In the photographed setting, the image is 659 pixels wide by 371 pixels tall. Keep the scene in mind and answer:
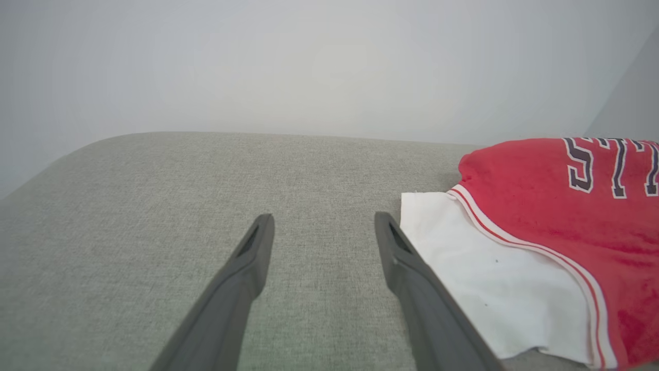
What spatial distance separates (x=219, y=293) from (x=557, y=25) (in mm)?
646

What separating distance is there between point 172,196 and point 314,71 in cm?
32.6

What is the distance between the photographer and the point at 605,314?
15.0 cm

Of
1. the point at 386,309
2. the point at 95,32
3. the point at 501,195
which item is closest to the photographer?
the point at 386,309

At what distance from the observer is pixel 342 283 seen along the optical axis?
16.9cm

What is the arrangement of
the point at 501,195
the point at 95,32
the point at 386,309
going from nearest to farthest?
1. the point at 386,309
2. the point at 501,195
3. the point at 95,32

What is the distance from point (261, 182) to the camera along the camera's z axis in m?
0.26

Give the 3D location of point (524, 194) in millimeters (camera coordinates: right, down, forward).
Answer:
(166, 13, 210)

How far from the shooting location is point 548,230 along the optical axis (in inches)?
7.69

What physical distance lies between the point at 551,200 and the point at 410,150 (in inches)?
6.26

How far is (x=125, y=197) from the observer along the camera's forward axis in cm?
24.1

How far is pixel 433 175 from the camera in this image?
27.7cm

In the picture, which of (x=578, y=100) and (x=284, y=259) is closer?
(x=284, y=259)

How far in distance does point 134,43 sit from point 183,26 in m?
0.09

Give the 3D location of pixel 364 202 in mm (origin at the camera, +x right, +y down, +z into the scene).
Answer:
(34, 22, 235)

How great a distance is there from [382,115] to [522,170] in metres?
0.33

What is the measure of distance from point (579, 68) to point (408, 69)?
0.36 m

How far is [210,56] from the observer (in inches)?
17.04

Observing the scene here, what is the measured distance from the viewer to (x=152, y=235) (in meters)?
0.20

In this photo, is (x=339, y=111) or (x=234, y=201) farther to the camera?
(x=339, y=111)

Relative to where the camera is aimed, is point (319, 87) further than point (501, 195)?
Yes

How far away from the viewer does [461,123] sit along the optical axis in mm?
534

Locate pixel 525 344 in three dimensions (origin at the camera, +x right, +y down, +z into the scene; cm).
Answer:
(11.5, 9.7, 14.2)
